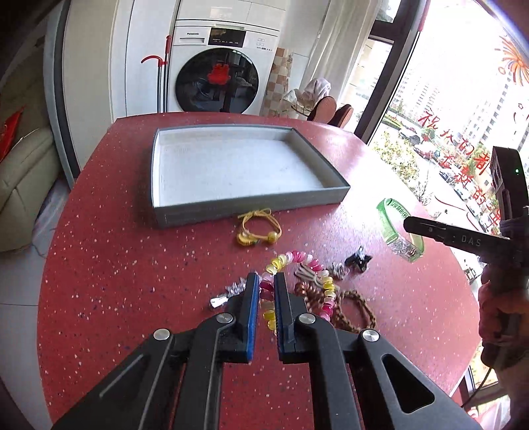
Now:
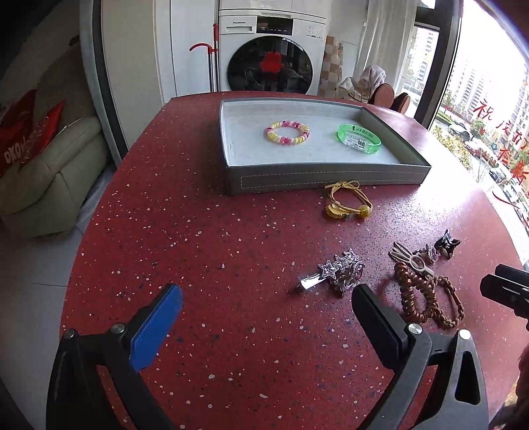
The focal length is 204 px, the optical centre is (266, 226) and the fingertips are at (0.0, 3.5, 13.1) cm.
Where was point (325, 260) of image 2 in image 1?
[232, 282]
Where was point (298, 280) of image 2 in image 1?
[209, 300]
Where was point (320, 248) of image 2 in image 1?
[229, 272]
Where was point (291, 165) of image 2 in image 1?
[207, 202]
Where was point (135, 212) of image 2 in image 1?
[84, 243]
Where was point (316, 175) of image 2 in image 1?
[231, 207]
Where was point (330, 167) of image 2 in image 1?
[244, 199]
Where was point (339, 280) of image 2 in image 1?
[244, 299]
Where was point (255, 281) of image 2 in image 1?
[178, 301]
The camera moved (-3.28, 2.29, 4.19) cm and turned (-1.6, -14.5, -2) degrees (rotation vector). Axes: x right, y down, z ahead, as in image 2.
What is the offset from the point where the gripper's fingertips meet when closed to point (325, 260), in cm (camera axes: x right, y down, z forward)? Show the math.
Same point in image 1: (232, 282)
Lens distortion: too large to triangulate
Depth ~ 16.5 cm
Right of the camera ~ 4.9 cm
Down from the camera ~ 2.9 cm
From the fingertips = (right, down, depth) - fingertips = (4.9, 2.9, 16.5) - (0.0, 3.5, 13.1) = (4.9, -0.6, 3.4) cm
Between the fingers? no
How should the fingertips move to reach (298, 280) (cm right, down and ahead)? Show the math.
Same point in image 1: (209, 300)
Lens distortion: too large to triangulate
Depth ~ 15.3 cm
Right of the camera ~ 2.4 cm
Down from the camera ~ 4.2 cm
From the fingertips = (right, down, depth) - fingertips = (2.4, 4.2, 15.3) - (0.0, 3.5, 13.1) = (2.4, 0.7, 2.2) cm
Between the fingers? no
